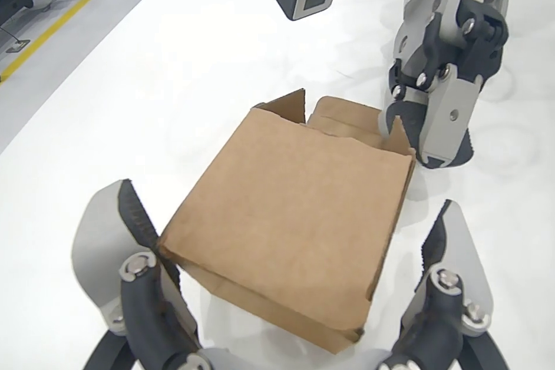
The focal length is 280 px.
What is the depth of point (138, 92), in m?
0.274
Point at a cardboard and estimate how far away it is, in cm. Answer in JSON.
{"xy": [284, 228], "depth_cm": 9.8}
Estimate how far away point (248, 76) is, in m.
0.282
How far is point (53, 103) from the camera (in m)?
0.270
